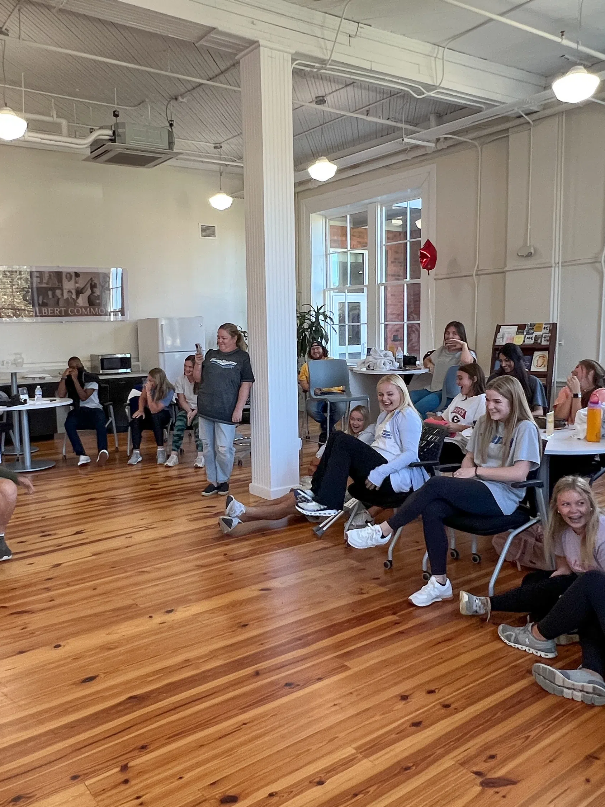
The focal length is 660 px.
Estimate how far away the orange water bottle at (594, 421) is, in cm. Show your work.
Endpoints: (595, 394), (593, 442)
True size ≈ 26.4 cm
Size in the image = √((595 − 593)² + (442 − 394)²) = 48 px
Distance = focal length × true size / size in the image = 660 × 26.4 / 48 = 363.0 cm
